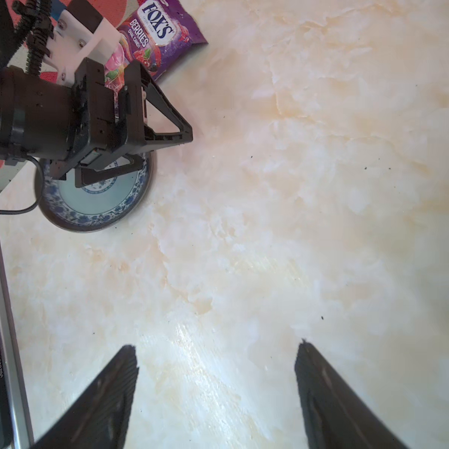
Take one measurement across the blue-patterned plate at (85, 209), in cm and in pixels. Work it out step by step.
True span: about 14.0 cm
Edge pixels: (40, 201), (147, 189)
Span in the image = sqrt((147 - 40)^2 + (201 - 189)^2) = 108 px
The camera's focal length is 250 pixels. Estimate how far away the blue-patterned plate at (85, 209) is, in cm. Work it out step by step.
Distance from the camera = focal length * true span / span in the image = 250 * 14.0 / 108 = 32.4 cm
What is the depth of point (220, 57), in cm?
31.0
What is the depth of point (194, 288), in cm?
25.9
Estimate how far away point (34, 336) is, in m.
0.339
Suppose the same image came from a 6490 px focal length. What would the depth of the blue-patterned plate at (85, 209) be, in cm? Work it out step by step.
Distance from the camera = focal length * true span / span in the image = 6490 * 14.0 / 108 = 841.3 cm
